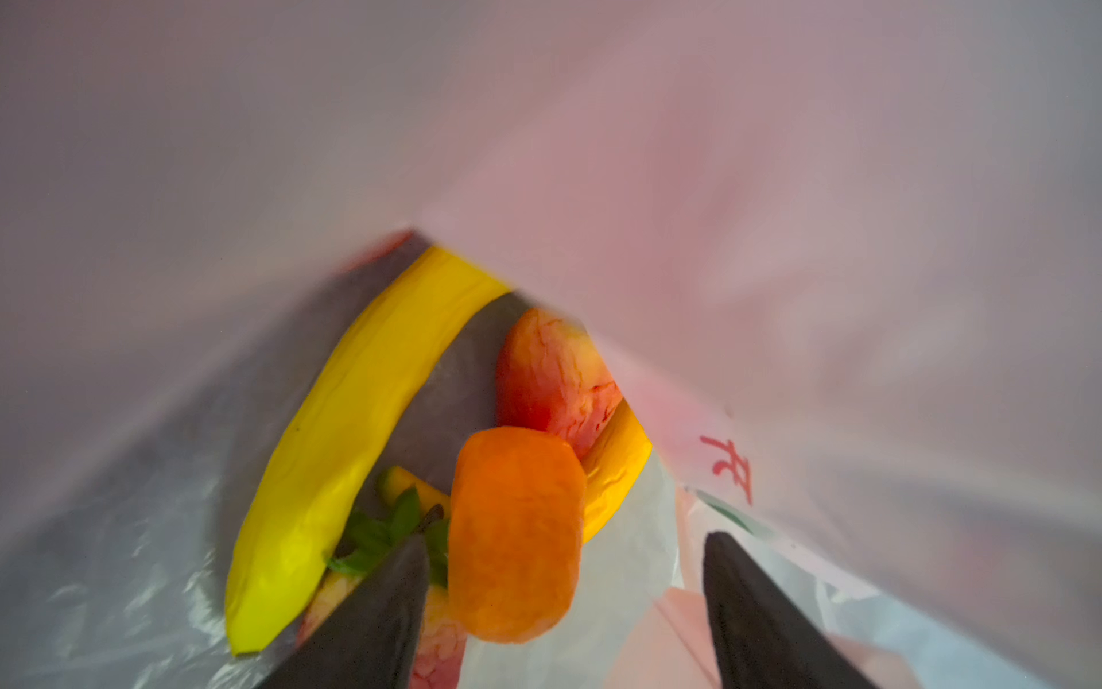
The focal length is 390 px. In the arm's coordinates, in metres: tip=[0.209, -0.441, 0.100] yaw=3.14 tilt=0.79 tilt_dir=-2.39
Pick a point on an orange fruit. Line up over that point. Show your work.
Orange fruit: at (516, 536)
Where the gripper would land: (518, 532)
Error right in the picture ≈ -0.001 m
Error up in the picture ≈ -0.001 m
Picture right, in the arm's axes = (cos(yaw), sin(yaw)) = (cos(3.14), sin(3.14)) = (-1.000, 0.002)
Picture up, in the arm's axes = (-sin(yaw), cos(yaw)) = (-0.002, -1.000)
Move = error right · picture right + error up · picture up = -0.001 · (-1.000, 0.002) + (-0.001) · (-0.002, -1.000) = (0.001, 0.001) m
New position = tip + move = (0.209, -0.441) + (0.001, 0.001) = (0.210, -0.440) m
Distance to move = √(0.001² + 0.001²) = 0.001 m
Lined up before moving (within 0.02 m)? 0.001 < 0.02, so yes
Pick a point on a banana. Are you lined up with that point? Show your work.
Banana: at (357, 429)
Where the gripper would land: (518, 532)
Error right in the picture ≈ -0.036 m
Error up in the picture ≈ 0.026 m
Picture right, in the arm's axes = (cos(yaw), sin(yaw)) = (cos(3.14), sin(3.14)) = (-1.000, 0.002)
Picture up, in the arm's axes = (-sin(yaw), cos(yaw)) = (-0.002, -1.000)
Move = error right · picture right + error up · picture up = -0.036 · (-1.000, 0.002) + 0.026 · (-0.002, -1.000) = (0.036, -0.026) m
New position = tip + move = (0.209, -0.441) + (0.036, -0.026) = (0.245, -0.467) m
Distance to move = √(0.036² + (-0.026)²) = 0.044 m
Lined up (within 0.02 m)? 0.044 ≥ 0.02, so no
